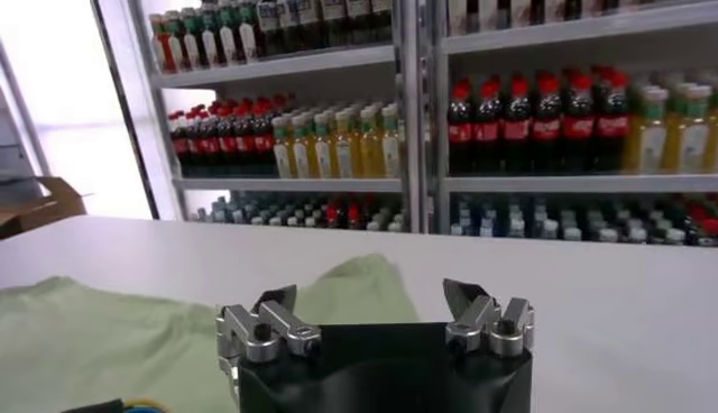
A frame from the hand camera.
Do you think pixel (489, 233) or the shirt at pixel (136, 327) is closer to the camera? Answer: Pixel (489, 233) and the shirt at pixel (136, 327) differ in depth, and the closer of them is the shirt at pixel (136, 327).
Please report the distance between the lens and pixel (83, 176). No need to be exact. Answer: From the viewpoint of this photo, pixel (83, 176) is 2503 millimetres away.
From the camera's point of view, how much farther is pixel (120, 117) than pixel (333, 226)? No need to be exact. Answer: Along the optical axis, pixel (120, 117) is offset behind pixel (333, 226) by 1035 millimetres.
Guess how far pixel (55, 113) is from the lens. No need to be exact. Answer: The depth of pixel (55, 113) is 2394 millimetres.
